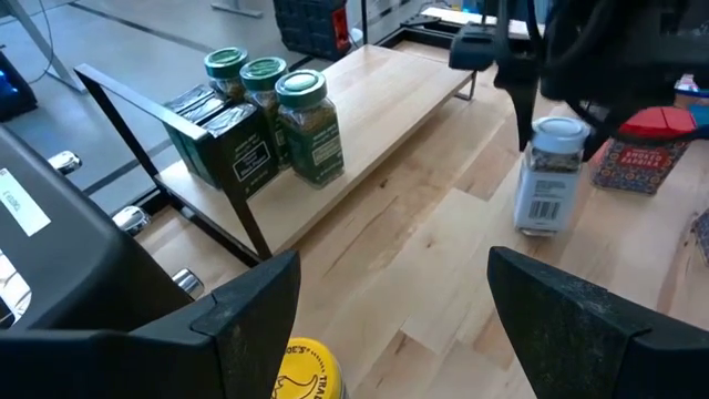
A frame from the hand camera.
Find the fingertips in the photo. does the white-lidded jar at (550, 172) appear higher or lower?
Higher.
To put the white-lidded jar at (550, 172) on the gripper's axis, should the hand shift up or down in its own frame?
Down.
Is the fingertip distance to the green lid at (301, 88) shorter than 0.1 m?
Nope.
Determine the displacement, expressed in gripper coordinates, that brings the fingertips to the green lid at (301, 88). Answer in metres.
Left 0.058 m, then up 0.043 m, then forward 0.225 m.
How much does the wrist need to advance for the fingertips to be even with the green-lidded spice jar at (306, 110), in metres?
Approx. 0.227 m.
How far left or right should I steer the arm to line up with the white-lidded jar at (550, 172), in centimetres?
Right 15.4 cm.
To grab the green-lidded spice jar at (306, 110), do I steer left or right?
Left.
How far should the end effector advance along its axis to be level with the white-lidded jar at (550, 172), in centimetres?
Approx. 20.0 cm.
